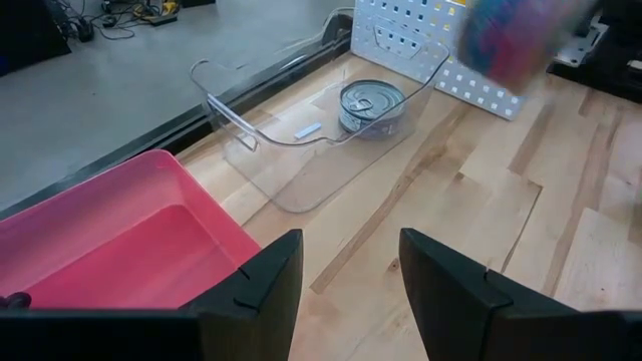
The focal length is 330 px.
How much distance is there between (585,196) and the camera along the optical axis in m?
0.37

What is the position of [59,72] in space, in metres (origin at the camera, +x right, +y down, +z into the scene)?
(-1.647, -0.692, 2.002)

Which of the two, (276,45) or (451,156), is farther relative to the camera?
(276,45)

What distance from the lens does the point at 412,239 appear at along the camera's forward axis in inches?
3.75

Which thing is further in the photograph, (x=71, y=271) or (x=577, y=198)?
(x=577, y=198)

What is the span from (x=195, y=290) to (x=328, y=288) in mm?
117

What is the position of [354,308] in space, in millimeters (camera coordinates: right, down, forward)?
(26, 106, 275)

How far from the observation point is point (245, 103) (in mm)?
438

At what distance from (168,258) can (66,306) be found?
0.08 metres

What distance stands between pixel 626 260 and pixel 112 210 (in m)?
0.50

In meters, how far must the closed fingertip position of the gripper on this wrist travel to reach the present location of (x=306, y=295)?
0.19

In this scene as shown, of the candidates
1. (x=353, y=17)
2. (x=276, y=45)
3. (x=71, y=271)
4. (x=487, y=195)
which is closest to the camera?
(x=71, y=271)

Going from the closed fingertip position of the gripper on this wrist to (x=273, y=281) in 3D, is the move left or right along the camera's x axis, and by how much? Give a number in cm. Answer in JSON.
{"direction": "left", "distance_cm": 2.1}

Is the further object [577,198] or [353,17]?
[353,17]

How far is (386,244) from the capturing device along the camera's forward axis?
31.8 centimetres

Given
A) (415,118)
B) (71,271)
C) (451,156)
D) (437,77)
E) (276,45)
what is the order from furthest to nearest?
(276,45) > (437,77) > (415,118) > (451,156) > (71,271)

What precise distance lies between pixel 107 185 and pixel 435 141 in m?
0.36

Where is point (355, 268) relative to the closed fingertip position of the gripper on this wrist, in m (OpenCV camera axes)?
(0.019, 0.059, 0.191)

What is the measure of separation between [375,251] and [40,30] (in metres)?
2.65

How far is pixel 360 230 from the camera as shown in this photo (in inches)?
12.90

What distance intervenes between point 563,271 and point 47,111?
2316 mm

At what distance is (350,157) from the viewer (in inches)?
15.56

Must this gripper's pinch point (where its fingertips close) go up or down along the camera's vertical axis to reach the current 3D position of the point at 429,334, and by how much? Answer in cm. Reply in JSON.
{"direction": "down", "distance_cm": 2.0}

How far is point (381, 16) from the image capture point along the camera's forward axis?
0.49 meters

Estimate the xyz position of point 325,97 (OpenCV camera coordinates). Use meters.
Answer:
(0.002, -0.125, 0.472)

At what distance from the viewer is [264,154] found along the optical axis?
386 mm

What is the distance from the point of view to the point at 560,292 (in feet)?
0.95
